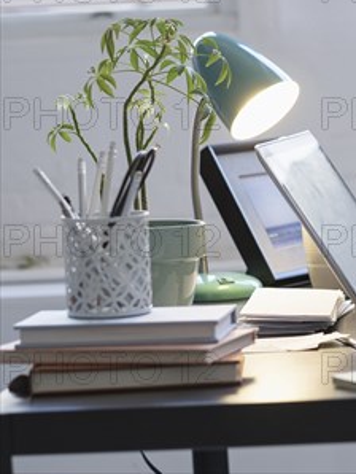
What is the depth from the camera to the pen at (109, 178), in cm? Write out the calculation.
Edge pixels: (112, 141), (104, 215)
Actual size across the view ~ 7.4 cm
Apparent size = sqrt((112 - 104)**2 + (215 - 141)**2) = 74 px
Focal length ~ 2360 px
Distance from the camera = focal length * actual size / apparent size = 2360 * 7.4 / 74 = 236.0 cm
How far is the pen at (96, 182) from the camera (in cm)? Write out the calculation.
Edge pixels: (100, 153), (91, 215)
Actual size across the view ~ 6.4 cm
Apparent size = sqrt((100 - 91)**2 + (215 - 153)**2) = 63 px
Distance from the camera = focal length * actual size / apparent size = 2360 * 6.4 / 63 = 239.7 cm
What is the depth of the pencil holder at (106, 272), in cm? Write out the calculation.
Edge pixels: (104, 216), (104, 319)
Actual size across the view ~ 9.9 cm
Apparent size = 319 - 216 = 103 px
Distance from the camera = focal length * actual size / apparent size = 2360 * 9.9 / 103 = 226.8 cm
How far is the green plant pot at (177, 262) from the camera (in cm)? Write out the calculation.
Edge pixels: (177, 219), (177, 306)
Actual size across the view ~ 9.5 cm
Apparent size = 306 - 219 = 87 px
Distance from the camera = focal length * actual size / apparent size = 2360 * 9.5 / 87 = 257.7 cm
